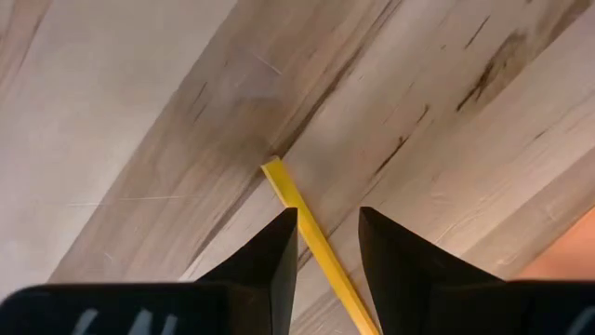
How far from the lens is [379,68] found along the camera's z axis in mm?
107

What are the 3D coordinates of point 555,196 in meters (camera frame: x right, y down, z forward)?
(0.107, 0.012, 0.127)

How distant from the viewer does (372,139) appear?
0.117 metres

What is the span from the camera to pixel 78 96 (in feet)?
0.360

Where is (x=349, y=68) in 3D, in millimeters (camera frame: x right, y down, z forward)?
(16, -35, 107)

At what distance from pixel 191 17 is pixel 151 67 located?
2.3 centimetres

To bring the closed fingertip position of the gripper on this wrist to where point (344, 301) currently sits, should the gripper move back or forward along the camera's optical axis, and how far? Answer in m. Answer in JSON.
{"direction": "forward", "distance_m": 0.028}

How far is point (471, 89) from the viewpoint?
0.110 meters

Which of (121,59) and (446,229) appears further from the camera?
(446,229)

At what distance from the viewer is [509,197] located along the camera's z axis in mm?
127

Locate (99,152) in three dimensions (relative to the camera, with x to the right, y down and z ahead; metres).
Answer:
(-0.081, -0.006, 0.118)

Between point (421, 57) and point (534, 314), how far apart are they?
0.300ft

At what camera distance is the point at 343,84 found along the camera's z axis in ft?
0.357

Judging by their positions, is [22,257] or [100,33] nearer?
[100,33]

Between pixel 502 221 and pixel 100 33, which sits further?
pixel 502 221

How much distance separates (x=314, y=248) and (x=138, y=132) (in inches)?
3.31

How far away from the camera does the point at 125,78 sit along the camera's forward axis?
0.108 m

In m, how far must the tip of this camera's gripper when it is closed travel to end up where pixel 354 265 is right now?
0.040

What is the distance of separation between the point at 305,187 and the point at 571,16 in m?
0.110

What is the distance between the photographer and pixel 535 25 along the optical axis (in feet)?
0.336

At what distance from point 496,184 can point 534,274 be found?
0.176 ft

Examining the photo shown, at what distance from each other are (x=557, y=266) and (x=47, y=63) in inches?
8.94

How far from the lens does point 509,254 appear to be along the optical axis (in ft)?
0.450

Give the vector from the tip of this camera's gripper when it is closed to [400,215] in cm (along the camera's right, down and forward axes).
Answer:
(3.1, 0.2, 2.0)

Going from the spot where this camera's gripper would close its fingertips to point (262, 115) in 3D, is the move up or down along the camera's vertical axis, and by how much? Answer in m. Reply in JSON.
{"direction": "up", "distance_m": 0.038}
